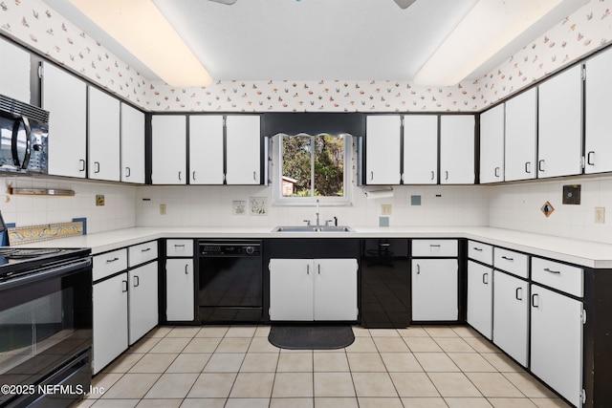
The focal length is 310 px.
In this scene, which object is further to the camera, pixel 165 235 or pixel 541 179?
pixel 165 235

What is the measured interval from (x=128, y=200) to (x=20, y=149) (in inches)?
68.8

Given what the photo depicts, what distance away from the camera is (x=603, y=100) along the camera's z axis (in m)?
1.84

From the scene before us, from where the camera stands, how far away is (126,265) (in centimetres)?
235

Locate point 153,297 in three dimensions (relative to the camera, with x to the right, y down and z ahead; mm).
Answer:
(-1368, 840, 2758)

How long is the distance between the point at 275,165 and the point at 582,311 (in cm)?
282

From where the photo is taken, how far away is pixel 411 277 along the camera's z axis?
2.89 meters

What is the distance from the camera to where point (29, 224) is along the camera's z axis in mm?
2168

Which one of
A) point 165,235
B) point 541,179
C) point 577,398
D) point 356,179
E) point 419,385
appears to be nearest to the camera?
point 577,398

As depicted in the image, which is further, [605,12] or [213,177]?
[213,177]

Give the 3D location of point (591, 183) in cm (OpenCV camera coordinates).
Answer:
(208, -15, 224)

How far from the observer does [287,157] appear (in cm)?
365

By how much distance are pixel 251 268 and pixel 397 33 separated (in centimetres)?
235

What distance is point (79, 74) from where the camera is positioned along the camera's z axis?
7.38 feet

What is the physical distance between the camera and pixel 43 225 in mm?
2273

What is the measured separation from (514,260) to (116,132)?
3.35 meters

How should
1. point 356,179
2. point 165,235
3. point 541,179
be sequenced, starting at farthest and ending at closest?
point 356,179, point 165,235, point 541,179

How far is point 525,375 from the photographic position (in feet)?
6.97

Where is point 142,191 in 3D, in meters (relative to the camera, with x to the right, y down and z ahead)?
(-1.85, -0.14, 3.50)

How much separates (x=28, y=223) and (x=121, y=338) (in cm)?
105

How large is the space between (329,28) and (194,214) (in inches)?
92.3

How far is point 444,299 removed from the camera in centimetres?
289

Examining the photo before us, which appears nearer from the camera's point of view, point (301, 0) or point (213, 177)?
point (301, 0)
